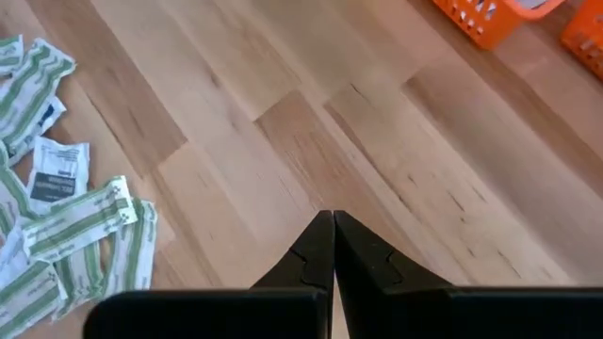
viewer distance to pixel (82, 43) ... 9.3 in
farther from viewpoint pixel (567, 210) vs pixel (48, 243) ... pixel (48, 243)
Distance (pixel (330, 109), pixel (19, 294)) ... 9.8 in
